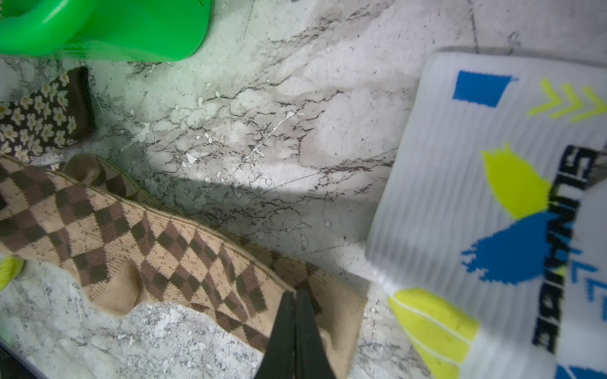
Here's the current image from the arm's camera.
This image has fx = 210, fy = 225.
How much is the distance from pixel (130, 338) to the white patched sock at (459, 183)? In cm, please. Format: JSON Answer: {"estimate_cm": 32.6}
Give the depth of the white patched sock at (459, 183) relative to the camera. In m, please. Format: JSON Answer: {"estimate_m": 0.124}
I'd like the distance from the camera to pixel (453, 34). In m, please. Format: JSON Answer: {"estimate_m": 0.128}
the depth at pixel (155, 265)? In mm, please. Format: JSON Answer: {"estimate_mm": 182}
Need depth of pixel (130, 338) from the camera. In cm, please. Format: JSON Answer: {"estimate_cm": 22.2}
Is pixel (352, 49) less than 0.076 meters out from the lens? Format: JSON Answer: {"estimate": false}
